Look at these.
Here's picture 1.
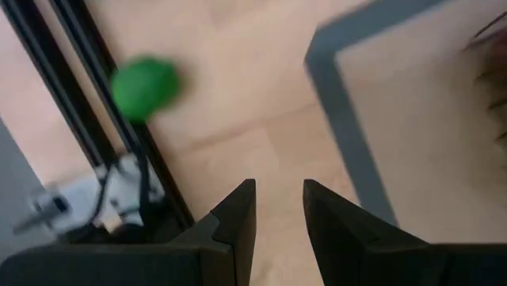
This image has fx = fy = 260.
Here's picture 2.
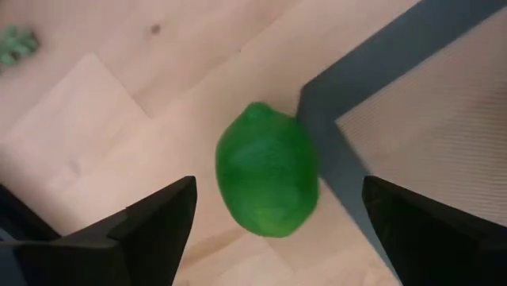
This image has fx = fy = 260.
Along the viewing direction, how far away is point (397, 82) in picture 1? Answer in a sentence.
Point (397, 82) in picture 1 sits 207 mm from the camera.

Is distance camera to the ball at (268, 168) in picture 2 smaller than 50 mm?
No.

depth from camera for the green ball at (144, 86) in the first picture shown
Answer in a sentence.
The estimated depth of the green ball at (144, 86) in the first picture shown from the camera is 214 mm.

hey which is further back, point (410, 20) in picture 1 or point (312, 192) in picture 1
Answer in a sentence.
Looking at point (410, 20) in picture 1 and point (312, 192) in picture 1, the one further back is point (410, 20) in picture 1.

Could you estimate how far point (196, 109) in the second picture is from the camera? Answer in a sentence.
The estimated depth of point (196, 109) in the second picture from the camera is 145 mm.

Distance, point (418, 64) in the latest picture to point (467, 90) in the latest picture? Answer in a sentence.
The vector from point (418, 64) in the latest picture to point (467, 90) in the latest picture has a length of 31 mm.

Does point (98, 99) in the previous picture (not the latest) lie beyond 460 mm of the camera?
No.

